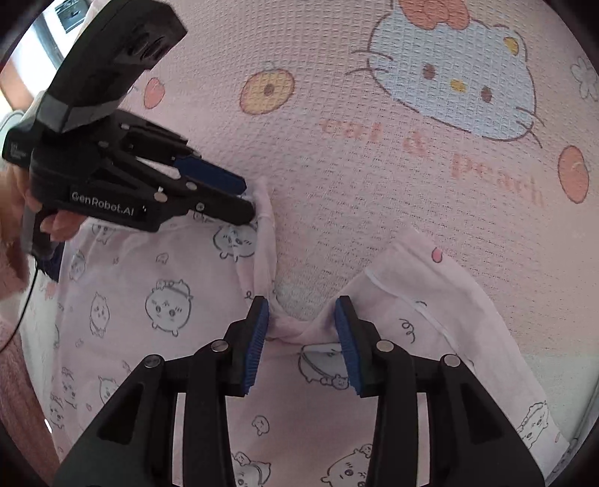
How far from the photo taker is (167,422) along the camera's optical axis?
0.049m

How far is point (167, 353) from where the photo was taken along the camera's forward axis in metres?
0.122

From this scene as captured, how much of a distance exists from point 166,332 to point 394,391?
5.42 inches

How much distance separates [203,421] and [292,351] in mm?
82

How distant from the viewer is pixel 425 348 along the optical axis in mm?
108

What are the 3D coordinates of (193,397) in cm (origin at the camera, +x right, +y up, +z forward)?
(-3.2, -4.4, 5.4)

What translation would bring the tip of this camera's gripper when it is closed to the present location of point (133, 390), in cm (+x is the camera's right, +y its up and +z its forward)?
(-5.9, -1.2, -7.6)

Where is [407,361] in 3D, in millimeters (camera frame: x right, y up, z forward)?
(38, -39, 68)

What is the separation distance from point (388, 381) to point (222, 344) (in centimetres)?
6.0

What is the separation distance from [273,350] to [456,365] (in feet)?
0.318

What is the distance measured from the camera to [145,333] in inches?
4.93

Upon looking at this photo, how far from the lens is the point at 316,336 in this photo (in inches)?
4.79

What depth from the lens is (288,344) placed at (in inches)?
4.91

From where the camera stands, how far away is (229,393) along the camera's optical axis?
0.213ft

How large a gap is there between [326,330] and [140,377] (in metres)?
0.095

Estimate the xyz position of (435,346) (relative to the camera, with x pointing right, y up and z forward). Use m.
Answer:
(0.079, -0.056, 0.108)

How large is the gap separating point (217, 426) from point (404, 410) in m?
0.052

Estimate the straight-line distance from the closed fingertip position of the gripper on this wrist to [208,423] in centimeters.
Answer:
8.8

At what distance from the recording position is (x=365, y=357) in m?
0.076

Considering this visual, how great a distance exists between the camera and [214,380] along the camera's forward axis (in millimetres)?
62
